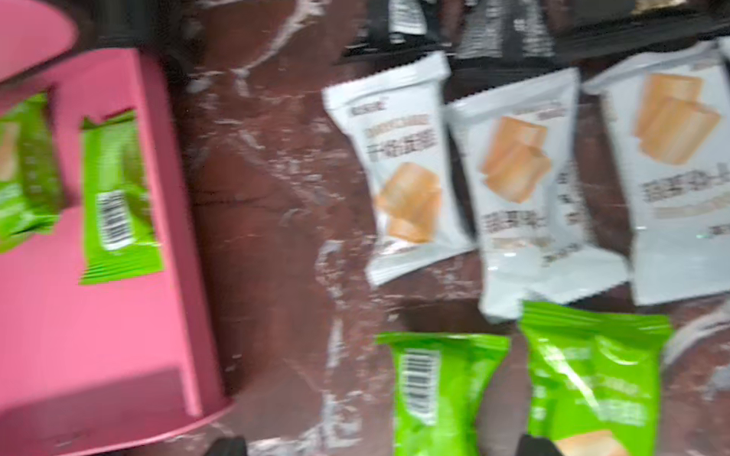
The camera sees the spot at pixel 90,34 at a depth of 8.6in.
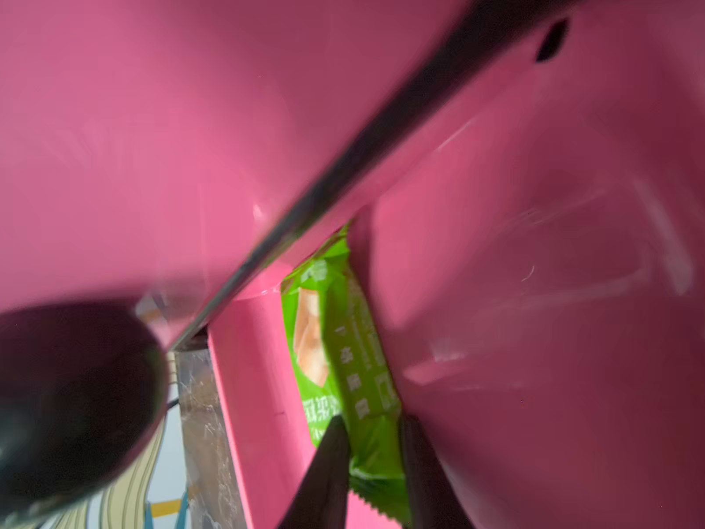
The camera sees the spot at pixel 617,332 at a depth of 2.3in.
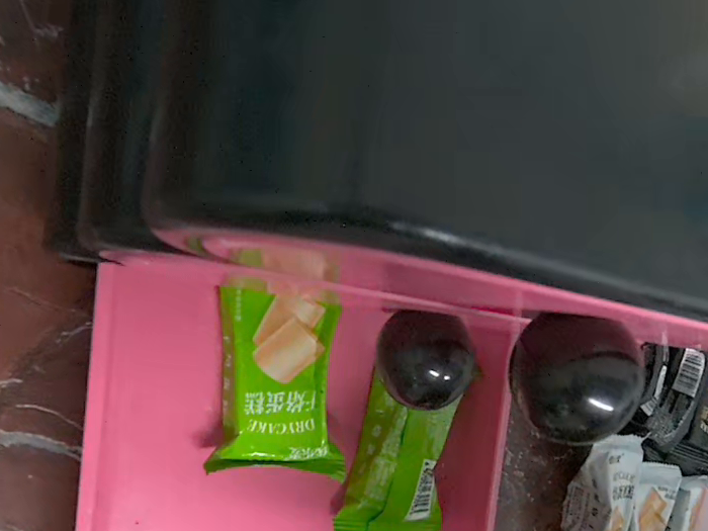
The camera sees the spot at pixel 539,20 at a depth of 4.3in.
